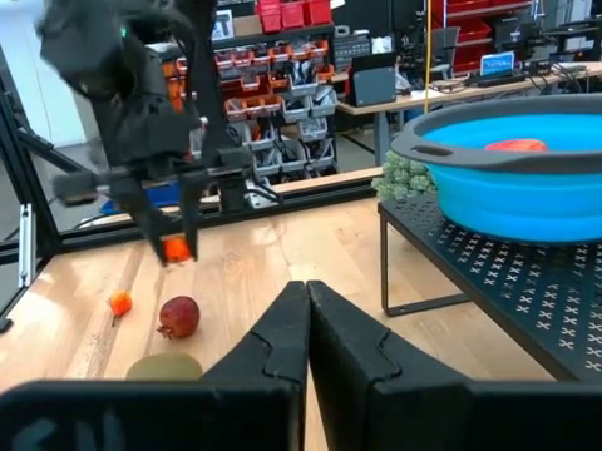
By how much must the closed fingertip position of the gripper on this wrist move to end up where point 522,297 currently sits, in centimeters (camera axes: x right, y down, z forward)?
(13.5, 2.5, 15.0)

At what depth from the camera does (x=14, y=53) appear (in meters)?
4.462

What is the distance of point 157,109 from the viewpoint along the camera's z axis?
0.349 metres

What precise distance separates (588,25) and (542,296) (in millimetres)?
5588

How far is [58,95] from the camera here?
15.418 feet

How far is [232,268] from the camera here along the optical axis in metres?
0.611

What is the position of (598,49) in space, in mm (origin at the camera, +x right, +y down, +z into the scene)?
(3031, -1806, 4406)

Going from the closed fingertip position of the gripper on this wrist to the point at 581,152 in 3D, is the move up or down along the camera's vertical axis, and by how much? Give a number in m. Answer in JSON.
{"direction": "up", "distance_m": 0.061}

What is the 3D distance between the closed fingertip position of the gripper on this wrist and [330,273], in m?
0.466

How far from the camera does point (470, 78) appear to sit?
2669 millimetres

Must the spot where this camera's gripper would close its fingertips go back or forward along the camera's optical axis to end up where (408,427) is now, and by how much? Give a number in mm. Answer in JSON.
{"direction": "back", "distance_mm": 63}

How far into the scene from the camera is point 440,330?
442 millimetres

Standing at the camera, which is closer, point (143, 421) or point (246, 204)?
point (143, 421)

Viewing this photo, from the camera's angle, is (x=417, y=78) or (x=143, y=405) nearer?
(x=143, y=405)

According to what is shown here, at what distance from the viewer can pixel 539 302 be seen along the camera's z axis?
0.828ft

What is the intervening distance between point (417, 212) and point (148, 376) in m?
0.293

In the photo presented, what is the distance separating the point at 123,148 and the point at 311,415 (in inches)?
11.28

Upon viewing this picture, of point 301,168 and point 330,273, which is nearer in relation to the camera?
point 330,273

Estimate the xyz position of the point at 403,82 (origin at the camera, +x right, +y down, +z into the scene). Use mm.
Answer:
(605, -864, 2490)

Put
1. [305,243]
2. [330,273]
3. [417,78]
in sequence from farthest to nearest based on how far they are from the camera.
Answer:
[417,78]
[305,243]
[330,273]

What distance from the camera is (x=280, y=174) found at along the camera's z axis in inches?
96.29

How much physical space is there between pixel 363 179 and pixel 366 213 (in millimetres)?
124

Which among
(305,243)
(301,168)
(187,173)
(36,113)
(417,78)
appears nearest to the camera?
(187,173)

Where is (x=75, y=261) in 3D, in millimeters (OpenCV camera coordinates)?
(-413, 65, 700)

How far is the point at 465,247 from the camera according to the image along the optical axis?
1.056 ft

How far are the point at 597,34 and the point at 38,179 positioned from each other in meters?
5.443

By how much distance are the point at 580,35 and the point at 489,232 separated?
5.279 m
